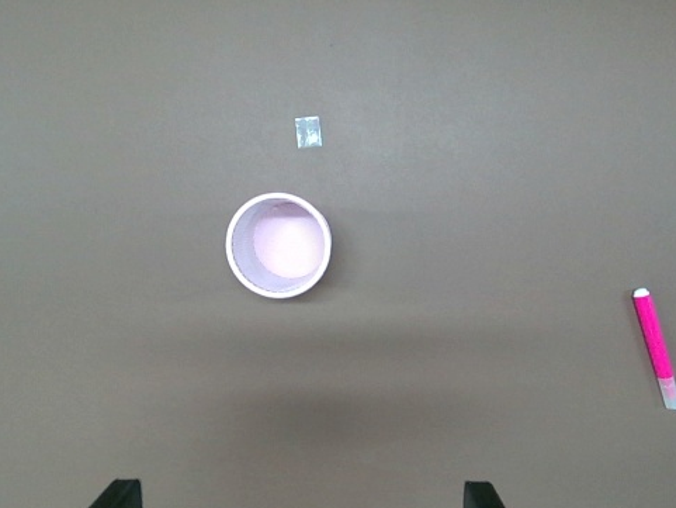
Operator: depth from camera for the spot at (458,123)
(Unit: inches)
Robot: Approximately 21.2 inches
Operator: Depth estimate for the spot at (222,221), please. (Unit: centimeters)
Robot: Approximately 55.4 centimeters
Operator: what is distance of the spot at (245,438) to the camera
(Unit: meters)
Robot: Approximately 0.578 meters
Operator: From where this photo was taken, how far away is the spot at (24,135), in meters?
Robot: Approximately 0.551 meters
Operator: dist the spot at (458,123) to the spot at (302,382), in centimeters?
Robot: Approximately 30.6 centimeters
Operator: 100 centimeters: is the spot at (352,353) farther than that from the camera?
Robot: No
